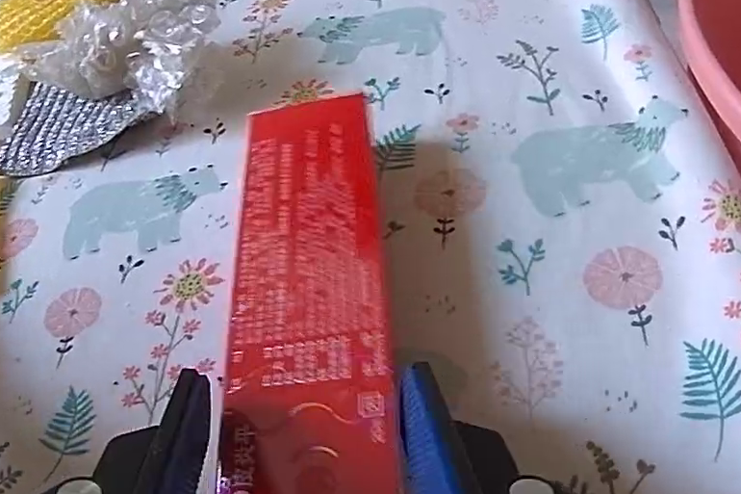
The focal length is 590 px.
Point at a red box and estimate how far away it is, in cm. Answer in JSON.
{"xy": [309, 470], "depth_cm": 11.5}
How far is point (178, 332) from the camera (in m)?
0.178
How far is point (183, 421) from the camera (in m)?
0.102
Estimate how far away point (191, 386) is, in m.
0.114
